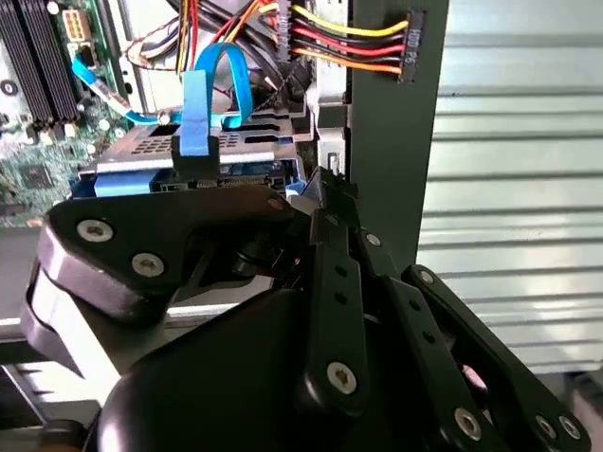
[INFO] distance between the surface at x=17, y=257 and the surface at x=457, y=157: 394 millimeters
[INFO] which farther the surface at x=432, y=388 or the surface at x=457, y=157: the surface at x=457, y=157
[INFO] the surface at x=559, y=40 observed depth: 311 millimeters
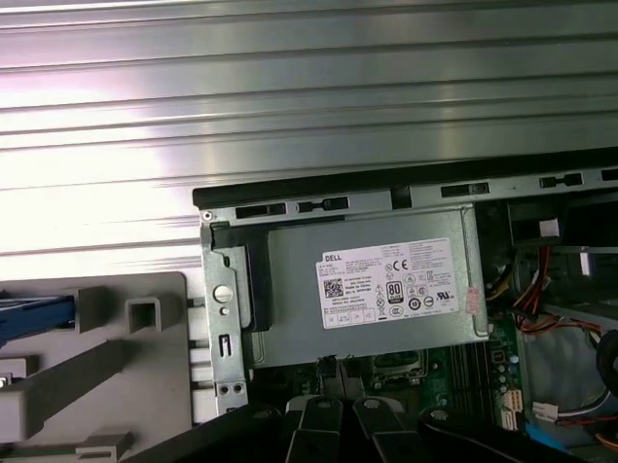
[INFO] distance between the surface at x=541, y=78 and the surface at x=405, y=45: 141 millimeters
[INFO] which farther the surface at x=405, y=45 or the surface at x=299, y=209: the surface at x=405, y=45
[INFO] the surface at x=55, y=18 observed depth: 376 millimeters
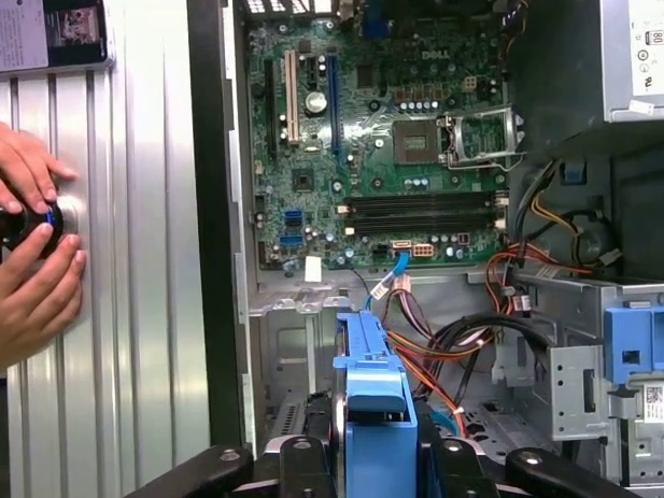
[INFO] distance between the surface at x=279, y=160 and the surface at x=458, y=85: 186 millimeters
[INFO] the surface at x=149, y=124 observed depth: 432 millimeters
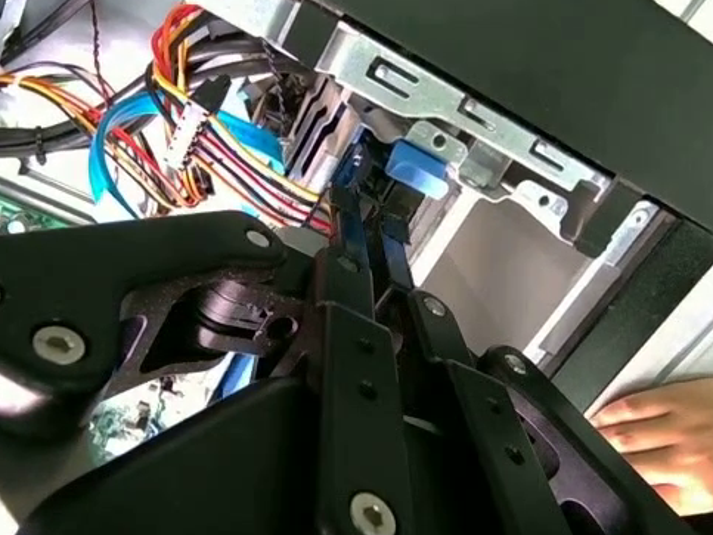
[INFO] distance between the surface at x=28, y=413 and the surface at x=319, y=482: 34 millimeters
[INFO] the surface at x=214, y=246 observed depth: 100 millimeters
